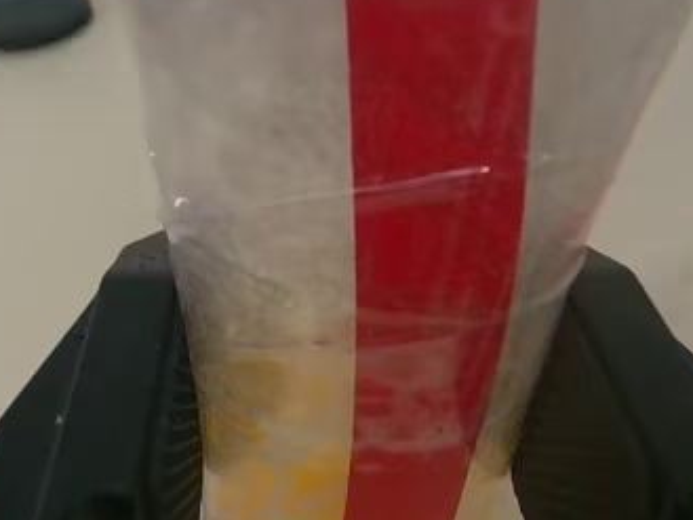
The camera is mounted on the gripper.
the point at (504, 192) compared to the point at (47, 17), nearer:
the point at (504, 192)
the point at (220, 417) distance from lens:
7.7 cm
Distance (the point at (220, 417), the point at (437, 291)):
2.5 cm
distance from the point at (298, 476) to the point at (597, 325):
2.9 cm
